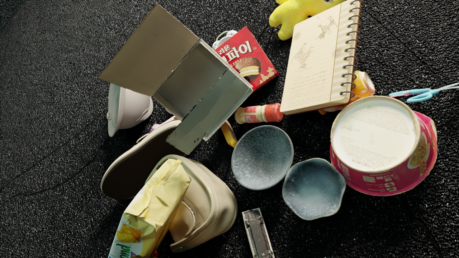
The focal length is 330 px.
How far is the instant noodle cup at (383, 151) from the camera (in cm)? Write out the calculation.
Edge pixels: (330, 145), (437, 145)
True size ≈ 18.6 cm
Size in pixels = 437 - 330 = 107 px
Depth = focal length * true size / size in pixels = 330 * 18.6 / 107 = 57.4 cm
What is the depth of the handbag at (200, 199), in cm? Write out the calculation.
Edge pixels: (168, 154), (200, 244)
True size ≈ 21.1 cm
Size in pixels = sqrt((200 - 168)^2 + (244 - 154)^2) = 96 px
Depth = focal length * true size / size in pixels = 330 * 21.1 / 96 = 72.5 cm
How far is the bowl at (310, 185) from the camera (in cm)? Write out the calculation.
Edge pixels: (282, 189), (345, 189)
True size ≈ 11.5 cm
Size in pixels = 345 - 282 = 63 px
Depth = focal length * true size / size in pixels = 330 * 11.5 / 63 = 60.2 cm
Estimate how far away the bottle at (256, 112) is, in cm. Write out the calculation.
Edge pixels: (234, 116), (283, 114)
True size ≈ 11.1 cm
Size in pixels = sqrt((283 - 234)^2 + (116 - 114)^2) = 49 px
Depth = focal length * true size / size in pixels = 330 * 11.1 / 49 = 74.8 cm
